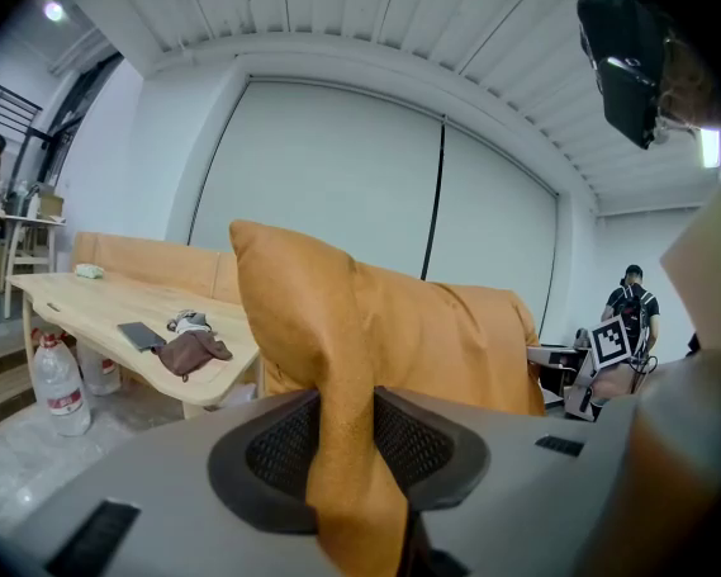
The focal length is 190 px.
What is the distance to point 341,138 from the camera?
1.201 meters

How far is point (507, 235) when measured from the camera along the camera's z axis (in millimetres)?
1522

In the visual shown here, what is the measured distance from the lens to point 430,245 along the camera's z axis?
4.523 ft

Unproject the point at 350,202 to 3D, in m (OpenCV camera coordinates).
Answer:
(-0.063, -0.591, 1.247)

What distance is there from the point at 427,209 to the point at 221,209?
1488 mm

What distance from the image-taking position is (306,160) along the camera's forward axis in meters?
1.169

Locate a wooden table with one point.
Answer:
[79,310]

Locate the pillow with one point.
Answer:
[371,337]

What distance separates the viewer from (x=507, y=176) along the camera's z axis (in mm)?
1500

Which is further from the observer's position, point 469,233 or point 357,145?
point 469,233

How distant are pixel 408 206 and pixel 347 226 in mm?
477

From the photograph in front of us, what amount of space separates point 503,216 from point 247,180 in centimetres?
212.6

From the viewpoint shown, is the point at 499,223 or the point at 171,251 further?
the point at 499,223

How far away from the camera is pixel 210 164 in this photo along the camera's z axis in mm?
1032

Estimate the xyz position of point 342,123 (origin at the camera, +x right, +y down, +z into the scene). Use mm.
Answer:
(-109, -1251, 1193)

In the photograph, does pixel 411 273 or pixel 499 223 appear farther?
pixel 499 223

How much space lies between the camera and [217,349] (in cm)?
35.3

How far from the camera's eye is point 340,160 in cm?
121.2

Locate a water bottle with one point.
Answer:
[60,386]

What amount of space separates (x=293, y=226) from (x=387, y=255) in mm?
665

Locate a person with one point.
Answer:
[631, 310]
